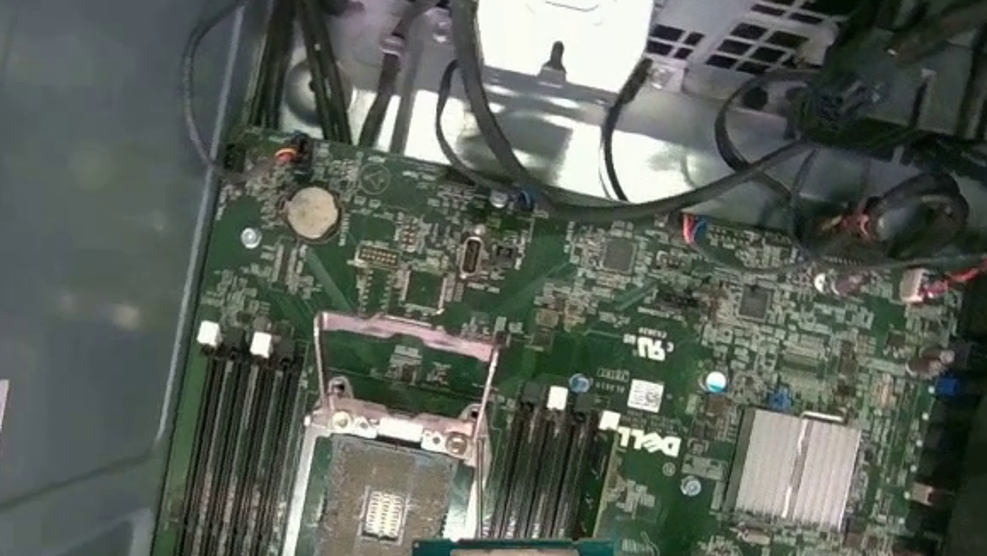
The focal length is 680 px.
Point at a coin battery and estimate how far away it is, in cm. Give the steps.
Position in the image: (311, 208)
Edges: (294, 193), (333, 233)
Span in pixels = √((333 − 294)² + (233 − 193)²) = 56 px
Real span ≈ 2.2 cm
Depth = focal length × real span / span in pixels = 680 × 2.2 / 56 = 26.7 cm
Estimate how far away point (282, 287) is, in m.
0.273
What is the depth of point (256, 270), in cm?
27.3
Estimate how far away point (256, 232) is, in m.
0.271
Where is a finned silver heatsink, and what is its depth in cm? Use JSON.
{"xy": [800, 466], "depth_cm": 26.7}
